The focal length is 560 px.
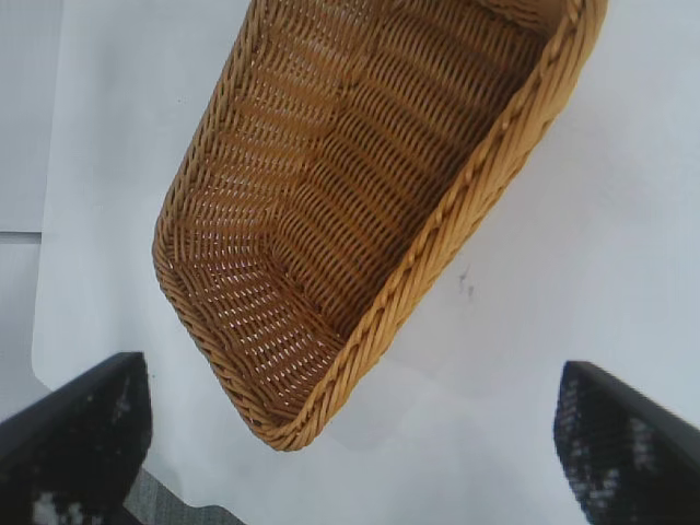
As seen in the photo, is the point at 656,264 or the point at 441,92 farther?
the point at 441,92

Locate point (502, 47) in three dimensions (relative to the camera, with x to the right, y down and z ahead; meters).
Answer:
(0.081, -0.111, 0.309)

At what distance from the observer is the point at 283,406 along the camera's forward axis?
0.307m

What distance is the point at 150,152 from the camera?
0.513 m

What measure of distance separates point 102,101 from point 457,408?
0.464 metres

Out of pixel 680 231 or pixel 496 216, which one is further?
pixel 496 216

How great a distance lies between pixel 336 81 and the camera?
36.8 cm

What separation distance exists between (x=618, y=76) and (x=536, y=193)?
0.219 feet

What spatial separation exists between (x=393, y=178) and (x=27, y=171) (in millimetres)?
475

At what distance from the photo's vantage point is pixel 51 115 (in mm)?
631

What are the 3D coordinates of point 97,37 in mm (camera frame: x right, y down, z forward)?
(-260, -217, 576)

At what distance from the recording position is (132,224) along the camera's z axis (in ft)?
1.729

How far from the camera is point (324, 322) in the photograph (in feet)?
1.240

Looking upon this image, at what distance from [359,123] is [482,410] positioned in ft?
0.633

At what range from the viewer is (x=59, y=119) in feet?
2.038

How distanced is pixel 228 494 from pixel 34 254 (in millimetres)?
382

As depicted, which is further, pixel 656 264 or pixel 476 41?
pixel 476 41

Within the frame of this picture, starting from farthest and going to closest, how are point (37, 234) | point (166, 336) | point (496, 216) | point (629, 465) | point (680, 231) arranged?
point (37, 234)
point (166, 336)
point (496, 216)
point (680, 231)
point (629, 465)

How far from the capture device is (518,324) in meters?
0.299

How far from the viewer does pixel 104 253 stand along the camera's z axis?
55.7cm

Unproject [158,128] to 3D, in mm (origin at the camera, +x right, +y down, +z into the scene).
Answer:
(-176, -110, 507)

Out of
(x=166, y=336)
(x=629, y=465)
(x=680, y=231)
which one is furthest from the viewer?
(x=166, y=336)

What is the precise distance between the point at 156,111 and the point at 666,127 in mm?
413
